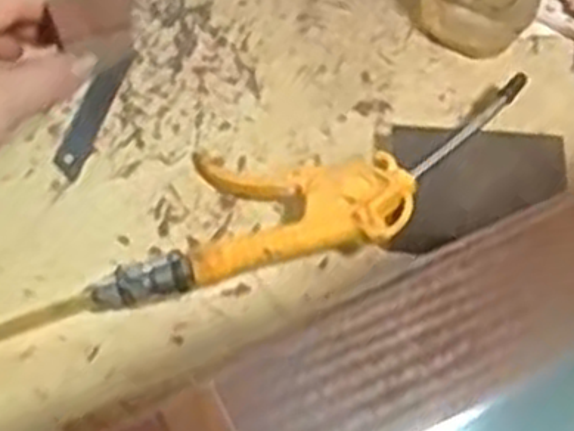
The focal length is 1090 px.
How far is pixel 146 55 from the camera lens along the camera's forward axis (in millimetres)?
659

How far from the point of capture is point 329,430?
1.085 ft

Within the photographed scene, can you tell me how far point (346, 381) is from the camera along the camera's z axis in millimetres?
337

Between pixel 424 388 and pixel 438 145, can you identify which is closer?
pixel 424 388

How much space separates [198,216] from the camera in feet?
2.015

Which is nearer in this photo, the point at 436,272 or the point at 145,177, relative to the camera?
the point at 436,272

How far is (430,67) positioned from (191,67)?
0.147 m

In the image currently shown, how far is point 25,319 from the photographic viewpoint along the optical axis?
0.577m

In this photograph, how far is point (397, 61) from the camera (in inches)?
26.31

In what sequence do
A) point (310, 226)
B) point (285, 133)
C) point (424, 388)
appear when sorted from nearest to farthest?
1. point (424, 388)
2. point (310, 226)
3. point (285, 133)

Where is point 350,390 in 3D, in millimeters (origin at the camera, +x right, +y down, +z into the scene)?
(19, 53, 336)

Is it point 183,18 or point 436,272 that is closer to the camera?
point 436,272

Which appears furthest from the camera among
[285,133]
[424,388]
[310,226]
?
[285,133]

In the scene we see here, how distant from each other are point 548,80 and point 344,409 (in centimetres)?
39.1

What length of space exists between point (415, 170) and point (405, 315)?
0.853ft

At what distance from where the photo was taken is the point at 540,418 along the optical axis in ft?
1.861

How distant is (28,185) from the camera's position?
2.029ft

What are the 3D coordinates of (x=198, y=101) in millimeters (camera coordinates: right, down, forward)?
(-53, -69, 649)

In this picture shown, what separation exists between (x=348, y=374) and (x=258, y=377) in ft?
0.091

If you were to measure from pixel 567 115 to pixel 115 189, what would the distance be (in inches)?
10.86

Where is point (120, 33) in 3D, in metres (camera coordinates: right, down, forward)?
(-0.078, -0.085, 0.504)

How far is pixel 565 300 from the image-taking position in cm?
35.2

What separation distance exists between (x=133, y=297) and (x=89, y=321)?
28mm
